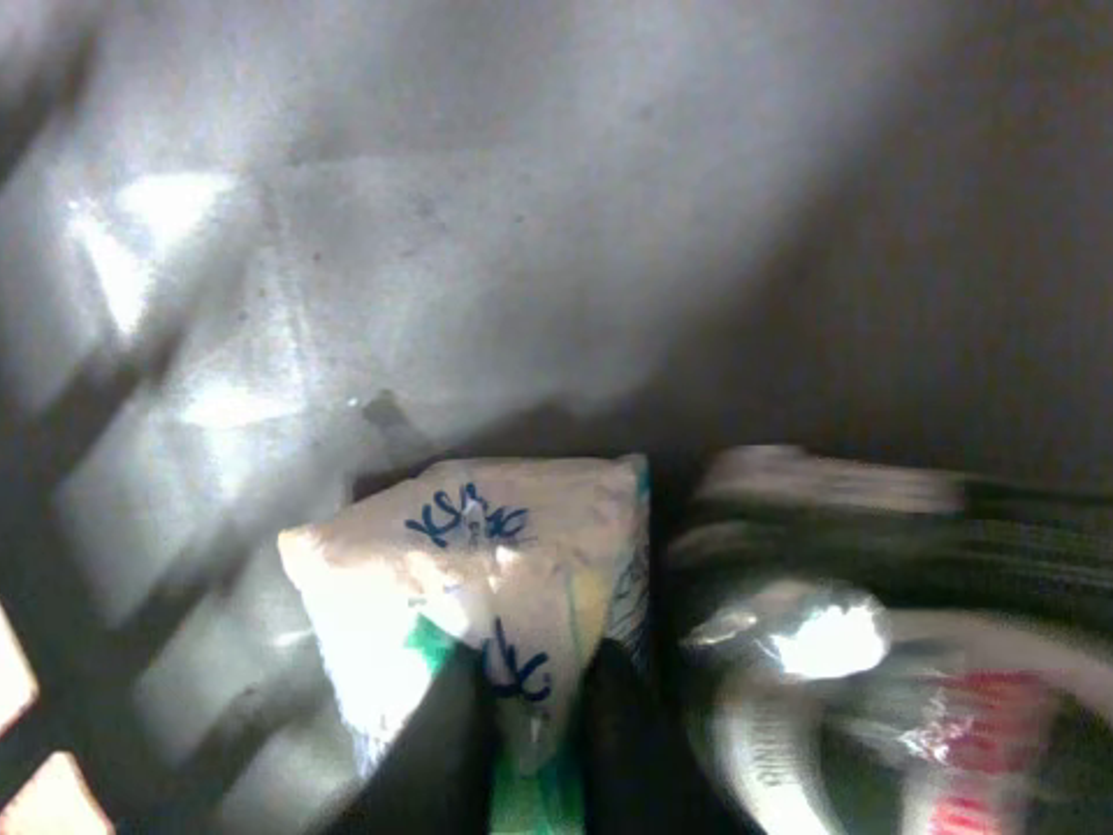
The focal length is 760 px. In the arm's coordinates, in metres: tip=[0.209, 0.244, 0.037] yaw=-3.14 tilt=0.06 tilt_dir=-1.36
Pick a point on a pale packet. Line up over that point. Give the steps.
Pale packet: pixel (471, 557)
Spot straight below the gripper: (516, 685)
Offset right in the picture ≈ -0.005 m
Offset up in the picture ≈ 0.020 m
Picture right, in the arm's axes = (cos(yaw), sin(yaw)) = (cos(-3.14), sin(-3.14)) = (-1.000, -0.002)
Picture up, in the arm's axes = (-sin(yaw), cos(yaw)) = (0.002, -1.000)
Move = offset right × picture right + offset up × picture up = -0.005 × (-1.000, -0.002) + 0.020 × (0.002, -1.000) = (0.005, -0.020) m
Target = tip + move = (0.209, 0.244) + (0.005, -0.020) = (0.214, 0.224) m
Distance to move = √(0.005² + (-0.020)²) = 0.021 m
Lined up to begin with (within 0.02 m)? 0.021 ≥ 0.02, so no
